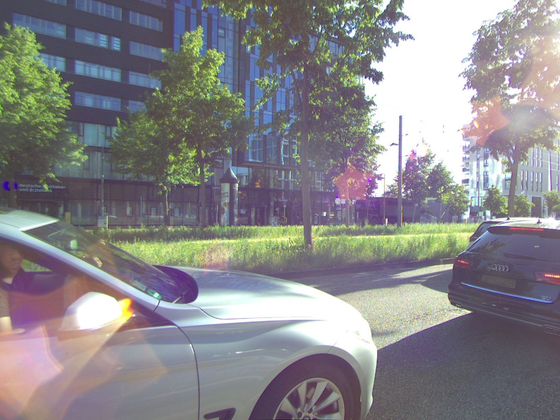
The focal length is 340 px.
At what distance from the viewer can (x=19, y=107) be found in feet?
77.6

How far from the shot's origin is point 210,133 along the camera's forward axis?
20.4 metres

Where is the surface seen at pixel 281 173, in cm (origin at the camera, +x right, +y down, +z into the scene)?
(35, -570, 5556)

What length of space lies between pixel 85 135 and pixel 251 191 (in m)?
24.2

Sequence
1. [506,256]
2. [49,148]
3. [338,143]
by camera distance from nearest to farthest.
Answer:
[506,256] → [338,143] → [49,148]

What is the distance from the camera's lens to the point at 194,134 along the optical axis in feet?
59.6

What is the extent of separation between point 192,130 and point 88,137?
86.5 ft

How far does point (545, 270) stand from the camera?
362 centimetres

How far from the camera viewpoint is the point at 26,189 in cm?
3654

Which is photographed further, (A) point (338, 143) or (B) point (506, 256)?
(A) point (338, 143)

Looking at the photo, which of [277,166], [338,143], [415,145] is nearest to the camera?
[338,143]

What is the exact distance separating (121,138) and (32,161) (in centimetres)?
584

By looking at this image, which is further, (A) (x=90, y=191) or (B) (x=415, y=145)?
(B) (x=415, y=145)

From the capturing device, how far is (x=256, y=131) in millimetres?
9162

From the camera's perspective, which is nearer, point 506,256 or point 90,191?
point 506,256

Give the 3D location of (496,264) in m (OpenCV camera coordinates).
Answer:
(2.65, 0.64, 4.06)

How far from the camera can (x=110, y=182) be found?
40.2 m

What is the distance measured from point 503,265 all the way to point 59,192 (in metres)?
42.8

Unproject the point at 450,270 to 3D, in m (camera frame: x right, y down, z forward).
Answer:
(2.36, 0.80, 4.62)

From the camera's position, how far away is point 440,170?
27.7 metres

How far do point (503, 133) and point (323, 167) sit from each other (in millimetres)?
10860

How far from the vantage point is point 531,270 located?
143 inches

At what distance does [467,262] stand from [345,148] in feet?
59.2
